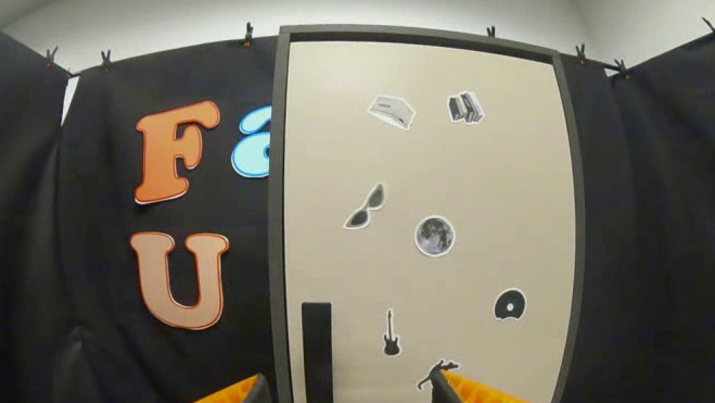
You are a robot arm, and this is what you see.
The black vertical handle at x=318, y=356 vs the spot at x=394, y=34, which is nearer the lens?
black vertical handle at x=318, y=356
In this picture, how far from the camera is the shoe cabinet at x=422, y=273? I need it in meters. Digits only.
0.357
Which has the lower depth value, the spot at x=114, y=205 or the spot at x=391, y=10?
spot at x=114, y=205
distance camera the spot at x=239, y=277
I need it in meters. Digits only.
0.820
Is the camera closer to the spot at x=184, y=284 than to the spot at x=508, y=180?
no
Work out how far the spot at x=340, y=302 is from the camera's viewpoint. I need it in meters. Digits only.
0.347
